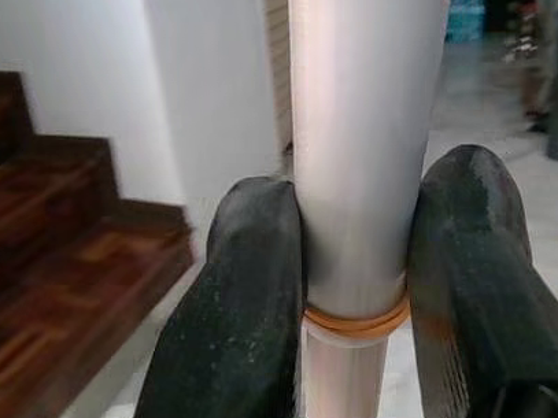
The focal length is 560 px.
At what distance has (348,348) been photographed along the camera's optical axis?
0.107 metres

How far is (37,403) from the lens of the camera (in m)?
0.947

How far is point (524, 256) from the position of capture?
0.074 m

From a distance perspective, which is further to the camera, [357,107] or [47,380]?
[47,380]

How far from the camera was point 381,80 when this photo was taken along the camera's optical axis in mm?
71

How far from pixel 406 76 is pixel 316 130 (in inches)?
0.59

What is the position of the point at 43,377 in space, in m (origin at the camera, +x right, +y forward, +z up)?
(-0.388, 0.966, -0.277)

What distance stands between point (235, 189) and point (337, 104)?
2.8cm

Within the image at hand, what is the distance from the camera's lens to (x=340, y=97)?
0.074m

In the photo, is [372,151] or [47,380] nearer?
[372,151]

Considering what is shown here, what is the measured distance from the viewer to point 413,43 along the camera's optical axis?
69 millimetres

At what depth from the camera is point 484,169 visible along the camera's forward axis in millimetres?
94

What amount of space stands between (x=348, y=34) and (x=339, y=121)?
1.2 centimetres

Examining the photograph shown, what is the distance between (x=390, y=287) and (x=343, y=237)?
0.051 ft

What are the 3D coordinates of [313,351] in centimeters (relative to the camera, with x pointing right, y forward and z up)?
(0.7, 11.2, -2.8)

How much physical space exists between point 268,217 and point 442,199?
2.8 centimetres

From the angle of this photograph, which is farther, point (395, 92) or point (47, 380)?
point (47, 380)

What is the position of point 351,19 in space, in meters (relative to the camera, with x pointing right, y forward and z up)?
(0.009, 0.067, 0.023)

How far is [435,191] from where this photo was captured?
0.090 meters

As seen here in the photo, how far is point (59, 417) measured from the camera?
3.255ft

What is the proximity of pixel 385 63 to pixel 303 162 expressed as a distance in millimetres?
22
